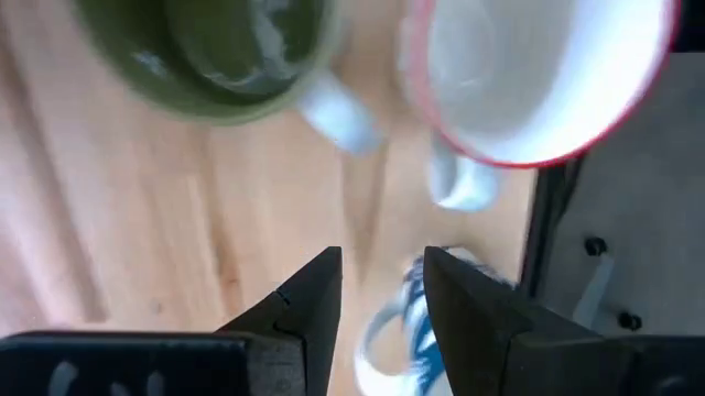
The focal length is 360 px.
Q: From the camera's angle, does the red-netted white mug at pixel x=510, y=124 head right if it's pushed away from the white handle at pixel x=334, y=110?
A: Yes
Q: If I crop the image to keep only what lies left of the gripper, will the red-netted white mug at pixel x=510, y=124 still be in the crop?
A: No
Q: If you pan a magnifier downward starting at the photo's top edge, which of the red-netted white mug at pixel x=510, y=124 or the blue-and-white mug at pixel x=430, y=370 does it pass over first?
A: The red-netted white mug
